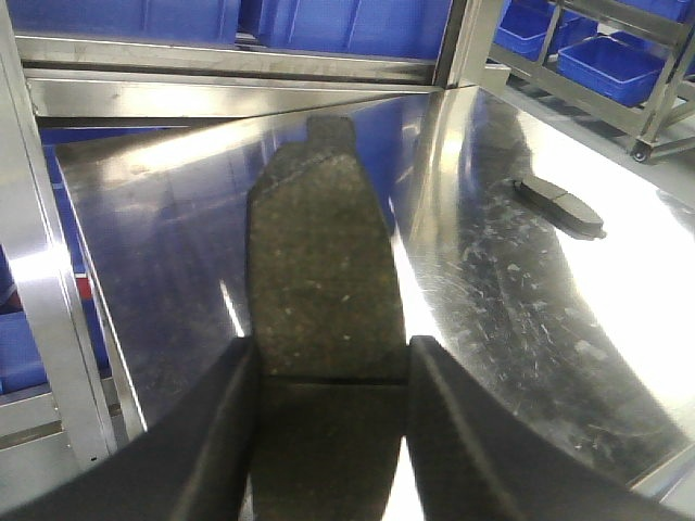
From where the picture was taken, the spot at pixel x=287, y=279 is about 111 mm away.
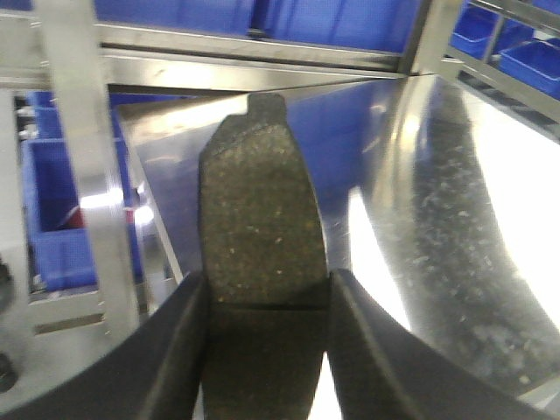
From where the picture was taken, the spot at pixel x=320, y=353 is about 118 mm away.
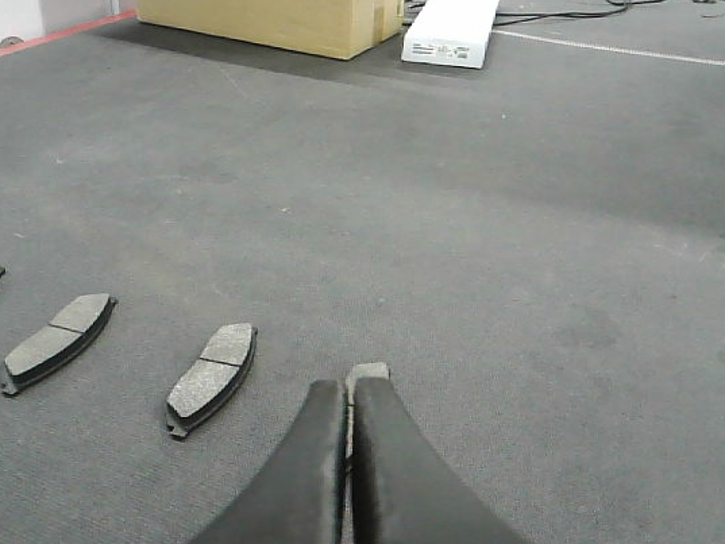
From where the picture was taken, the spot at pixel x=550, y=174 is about 799 mm away.
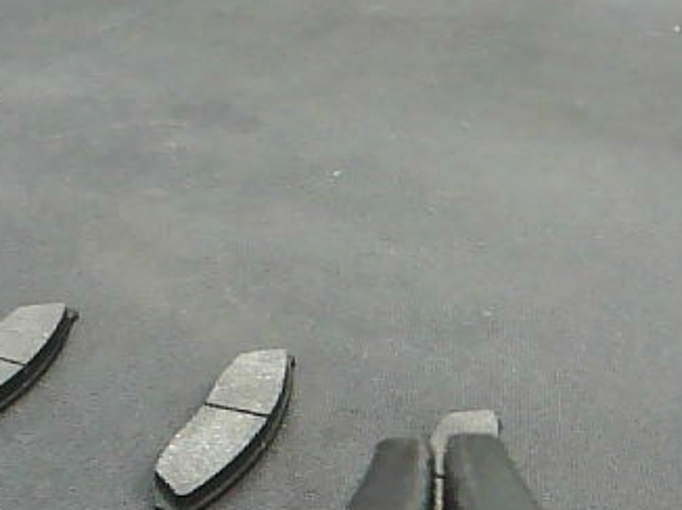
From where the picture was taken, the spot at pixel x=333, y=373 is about 520 mm away.
